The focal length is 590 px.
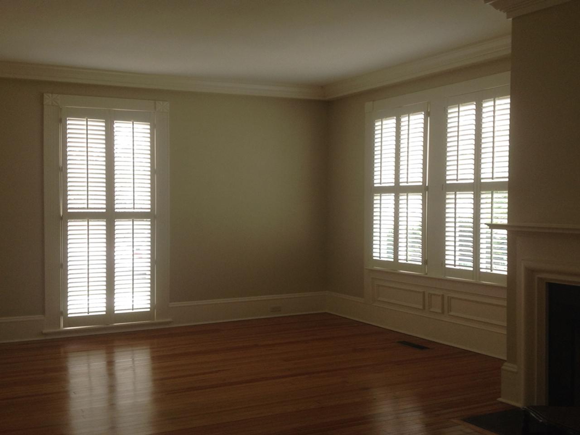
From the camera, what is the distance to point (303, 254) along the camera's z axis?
7555mm

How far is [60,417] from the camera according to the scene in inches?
154

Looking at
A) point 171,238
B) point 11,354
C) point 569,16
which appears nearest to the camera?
point 569,16

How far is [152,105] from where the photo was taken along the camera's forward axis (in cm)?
659

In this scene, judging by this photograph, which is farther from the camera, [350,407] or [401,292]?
[401,292]

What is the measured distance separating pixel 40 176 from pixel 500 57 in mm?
4658

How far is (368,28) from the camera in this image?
4.80m

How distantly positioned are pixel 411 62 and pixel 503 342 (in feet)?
9.42

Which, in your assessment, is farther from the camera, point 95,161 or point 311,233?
point 311,233

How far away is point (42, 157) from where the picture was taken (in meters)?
6.16

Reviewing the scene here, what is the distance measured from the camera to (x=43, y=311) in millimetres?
6199

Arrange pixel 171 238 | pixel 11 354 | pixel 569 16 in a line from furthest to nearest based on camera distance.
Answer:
pixel 171 238, pixel 11 354, pixel 569 16

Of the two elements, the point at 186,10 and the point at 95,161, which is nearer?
the point at 186,10

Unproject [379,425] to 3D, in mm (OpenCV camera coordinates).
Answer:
(565, 1317, 3744)

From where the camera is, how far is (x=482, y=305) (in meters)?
5.44

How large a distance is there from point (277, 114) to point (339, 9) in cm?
303

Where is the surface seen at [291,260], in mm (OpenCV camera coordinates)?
(20, 542, 7480)

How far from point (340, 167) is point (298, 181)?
56 cm

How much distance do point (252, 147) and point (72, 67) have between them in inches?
86.7

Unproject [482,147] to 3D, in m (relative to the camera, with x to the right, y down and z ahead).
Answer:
(1.73, -0.63, 5.32)

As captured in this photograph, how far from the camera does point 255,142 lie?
7199 millimetres

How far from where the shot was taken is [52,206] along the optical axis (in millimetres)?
6188

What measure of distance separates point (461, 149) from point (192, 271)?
3300 mm
